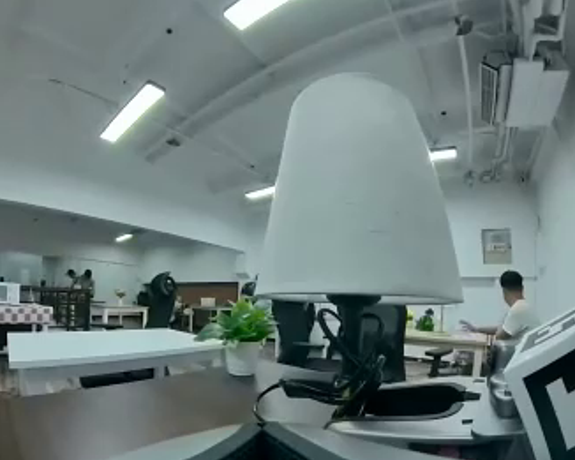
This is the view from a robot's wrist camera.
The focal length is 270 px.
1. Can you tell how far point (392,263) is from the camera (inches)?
6.1 in
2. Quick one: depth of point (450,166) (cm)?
404.2 cm
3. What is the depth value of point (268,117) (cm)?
367.1 cm
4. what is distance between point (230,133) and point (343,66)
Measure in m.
1.870 m
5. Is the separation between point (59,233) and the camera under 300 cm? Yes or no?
no
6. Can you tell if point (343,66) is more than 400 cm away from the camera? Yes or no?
no
